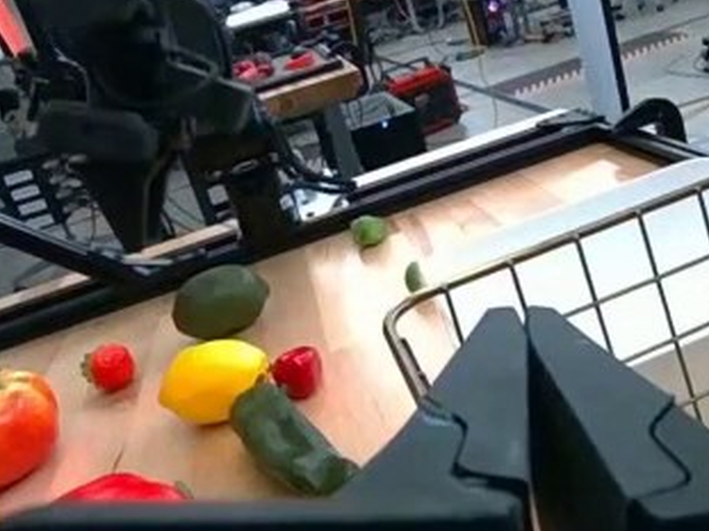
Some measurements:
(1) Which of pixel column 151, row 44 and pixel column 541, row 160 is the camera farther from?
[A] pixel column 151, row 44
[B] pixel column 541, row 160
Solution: B
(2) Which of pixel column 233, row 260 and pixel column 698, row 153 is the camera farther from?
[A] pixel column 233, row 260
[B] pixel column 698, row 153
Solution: A
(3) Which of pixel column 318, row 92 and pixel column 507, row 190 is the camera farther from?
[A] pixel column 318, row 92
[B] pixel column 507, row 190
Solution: A
